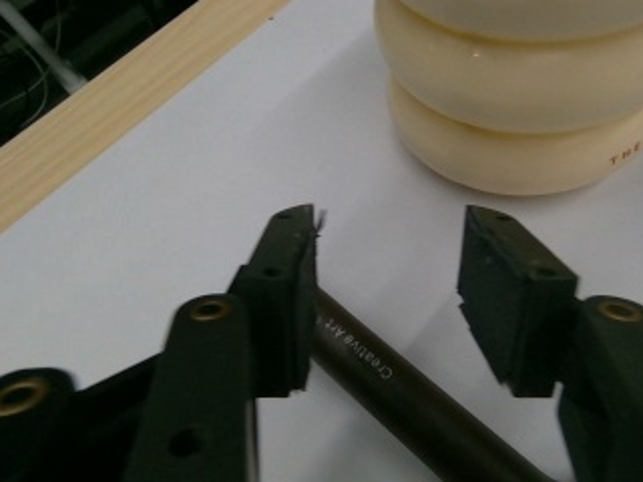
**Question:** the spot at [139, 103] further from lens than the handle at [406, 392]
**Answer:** Yep.

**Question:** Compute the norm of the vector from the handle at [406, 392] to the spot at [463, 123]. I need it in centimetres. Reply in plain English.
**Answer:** The Euclidean distance from the handle at [406, 392] to the spot at [463, 123] measures 8.4 cm.

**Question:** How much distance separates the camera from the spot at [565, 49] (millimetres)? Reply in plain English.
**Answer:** From where the picture was taken, the spot at [565, 49] is about 100 mm away.

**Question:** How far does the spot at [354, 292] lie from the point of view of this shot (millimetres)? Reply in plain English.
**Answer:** The depth of the spot at [354, 292] is 154 mm.

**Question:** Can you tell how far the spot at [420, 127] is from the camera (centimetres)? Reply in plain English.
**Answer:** The distance from the camera to the spot at [420, 127] is 14.9 cm.

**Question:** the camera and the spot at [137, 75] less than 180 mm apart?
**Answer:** Nope.

